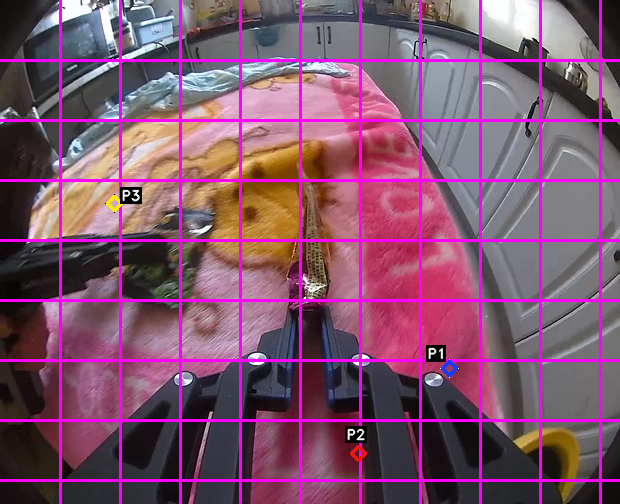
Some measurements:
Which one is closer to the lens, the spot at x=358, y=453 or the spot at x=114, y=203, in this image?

The spot at x=358, y=453.

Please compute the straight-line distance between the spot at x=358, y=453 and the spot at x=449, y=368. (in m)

Around 0.062 m.

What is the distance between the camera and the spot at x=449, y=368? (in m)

Around 0.097 m.

